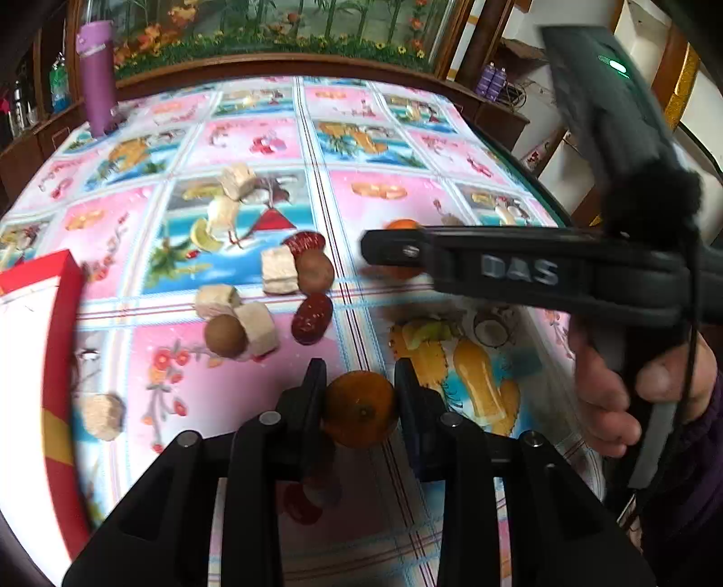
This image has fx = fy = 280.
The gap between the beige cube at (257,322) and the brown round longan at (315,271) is 26mm.
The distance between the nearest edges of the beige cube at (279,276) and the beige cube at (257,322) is 17mm.
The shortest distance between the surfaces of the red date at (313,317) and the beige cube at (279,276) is 10mm.
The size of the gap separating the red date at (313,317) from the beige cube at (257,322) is 10mm.
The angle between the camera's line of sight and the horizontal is 53 deg.
